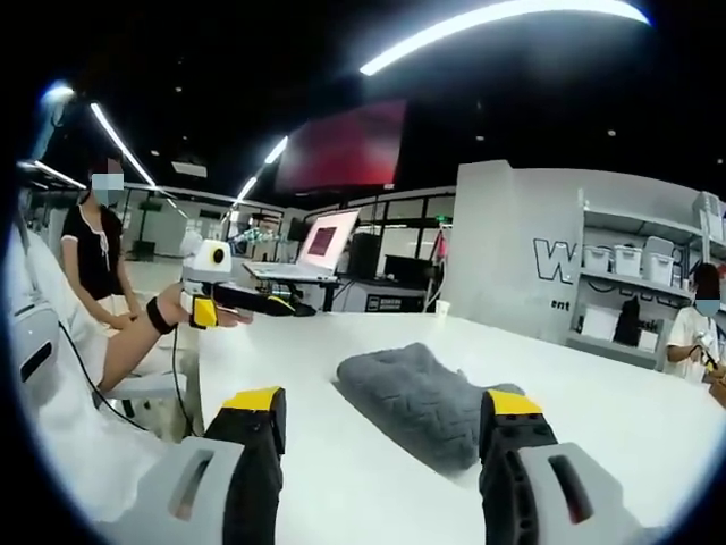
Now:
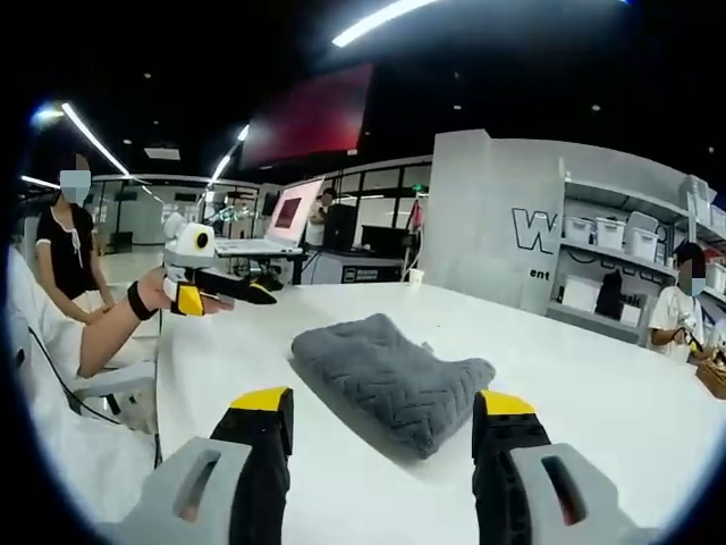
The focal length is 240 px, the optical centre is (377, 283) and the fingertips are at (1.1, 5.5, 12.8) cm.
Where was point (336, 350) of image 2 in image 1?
[381, 374]
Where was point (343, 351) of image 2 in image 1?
[387, 375]
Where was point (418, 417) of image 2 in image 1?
[462, 431]
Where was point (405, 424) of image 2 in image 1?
[450, 438]
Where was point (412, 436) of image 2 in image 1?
[457, 449]
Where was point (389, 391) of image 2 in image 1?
[435, 410]
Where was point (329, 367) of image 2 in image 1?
[378, 389]
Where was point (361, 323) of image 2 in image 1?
[401, 350]
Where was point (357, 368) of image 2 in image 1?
[404, 390]
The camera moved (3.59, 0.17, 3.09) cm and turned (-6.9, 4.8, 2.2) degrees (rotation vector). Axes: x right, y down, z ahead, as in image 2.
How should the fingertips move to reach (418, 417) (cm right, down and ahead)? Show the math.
In image 1: (462, 431)
Lens distortion: too large to triangulate
Depth by eye ≈ 17.9 cm
Right of the camera ≈ 3.5 cm
Down from the camera ≈ 11.4 cm
Offset = (right, down, depth) − fingertips = (3.5, 11.4, 17.9) − (1.1, 5.5, 12.8) = (2.4, 5.9, 5.1) cm
Would closing now pinch that exact spot? no
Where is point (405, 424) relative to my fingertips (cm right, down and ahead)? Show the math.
In image 1: (450, 438)
Lens distortion: too large to triangulate
Depth by eye ≈ 17.9 cm
Right of the camera ≈ 2.4 cm
Down from the camera ≈ 12.1 cm
Offset = (right, down, depth) − fingertips = (2.4, 12.1, 17.9) − (1.1, 5.5, 12.8) = (1.3, 6.6, 5.1) cm
Would closing now pinch that exact spot? no
